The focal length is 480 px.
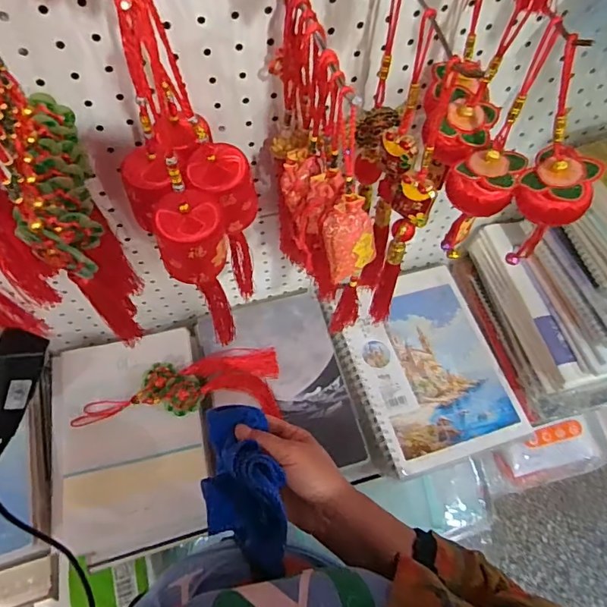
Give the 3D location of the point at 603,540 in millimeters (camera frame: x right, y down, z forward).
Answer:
(841, 664, 1351)

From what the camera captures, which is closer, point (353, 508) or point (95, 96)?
point (95, 96)

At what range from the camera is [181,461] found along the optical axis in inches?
24.03

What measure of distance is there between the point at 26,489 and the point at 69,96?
0.47 meters

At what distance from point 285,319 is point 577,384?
0.40 metres

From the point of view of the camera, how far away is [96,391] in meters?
0.65

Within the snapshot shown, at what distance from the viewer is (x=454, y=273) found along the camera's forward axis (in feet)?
2.70

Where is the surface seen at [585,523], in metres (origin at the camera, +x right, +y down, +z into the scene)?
(0.798, 0.622, 1.365)

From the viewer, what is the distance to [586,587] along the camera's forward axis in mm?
1288

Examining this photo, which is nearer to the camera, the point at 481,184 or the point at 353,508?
the point at 481,184

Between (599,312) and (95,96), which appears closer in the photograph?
(95,96)

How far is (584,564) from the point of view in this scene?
51.67 inches

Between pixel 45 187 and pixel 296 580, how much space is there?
0.32 m

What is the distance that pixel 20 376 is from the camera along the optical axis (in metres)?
0.31

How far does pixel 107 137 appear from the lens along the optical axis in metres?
0.41

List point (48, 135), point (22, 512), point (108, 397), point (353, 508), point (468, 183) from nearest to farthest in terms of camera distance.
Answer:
point (48, 135)
point (468, 183)
point (353, 508)
point (22, 512)
point (108, 397)

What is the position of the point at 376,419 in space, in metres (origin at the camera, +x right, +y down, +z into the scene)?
(0.099, 0.157, 0.655)

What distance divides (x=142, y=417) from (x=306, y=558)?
304 millimetres

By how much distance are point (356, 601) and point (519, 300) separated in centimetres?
50.0

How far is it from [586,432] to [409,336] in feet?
1.52

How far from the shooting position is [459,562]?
42.9 cm

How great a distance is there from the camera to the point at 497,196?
382mm

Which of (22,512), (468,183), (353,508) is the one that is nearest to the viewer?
(468,183)
